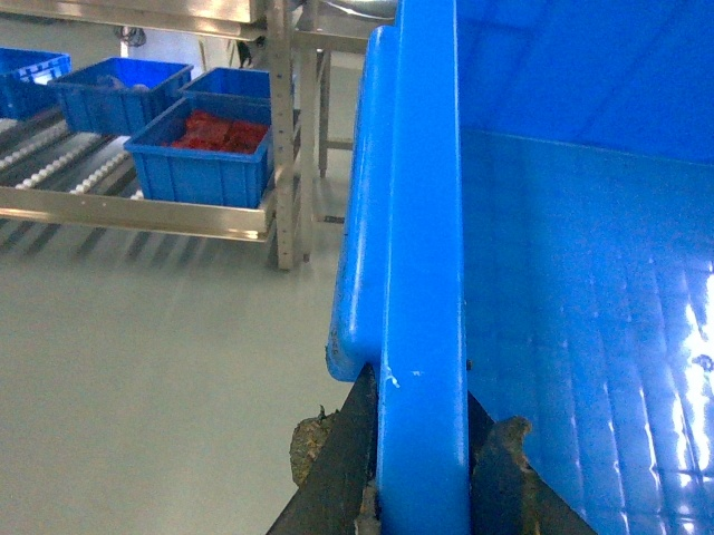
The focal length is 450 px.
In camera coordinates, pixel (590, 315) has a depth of 26 centimetres.
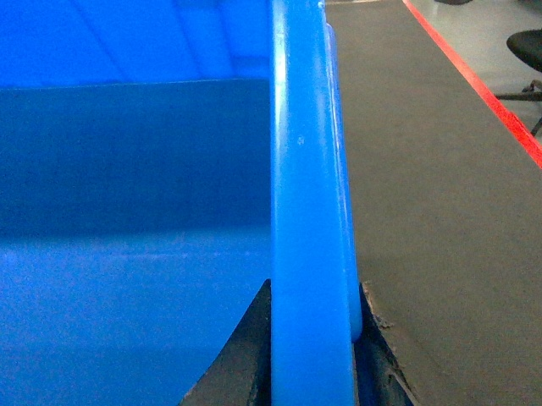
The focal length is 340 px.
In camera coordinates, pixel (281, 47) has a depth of 9 centimetres.
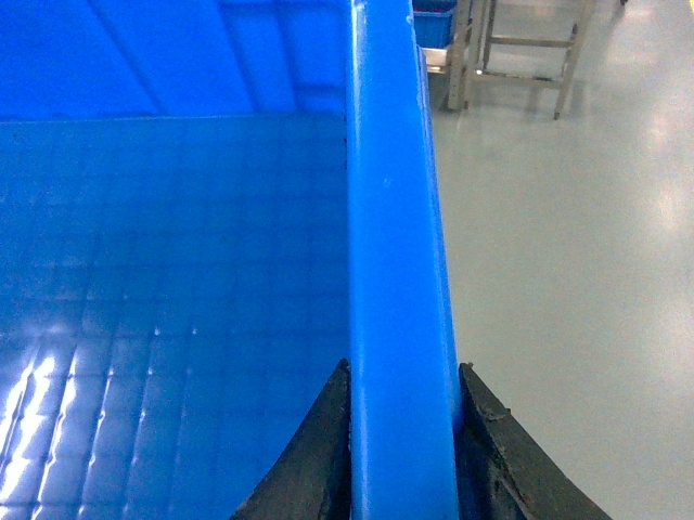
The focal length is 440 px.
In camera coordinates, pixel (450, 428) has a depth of 7 centimetres.
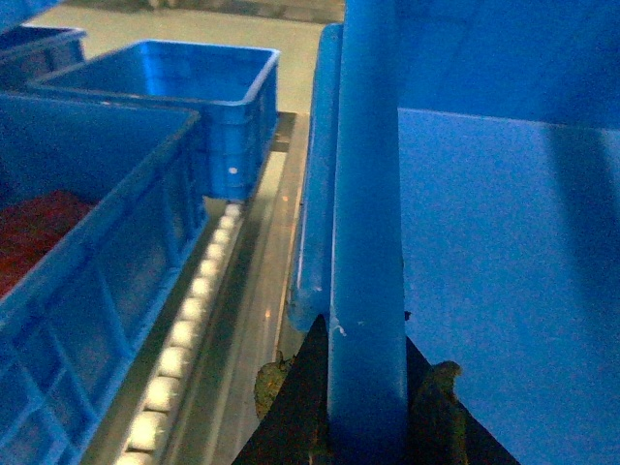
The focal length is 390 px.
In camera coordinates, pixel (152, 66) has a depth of 88 centimetres.
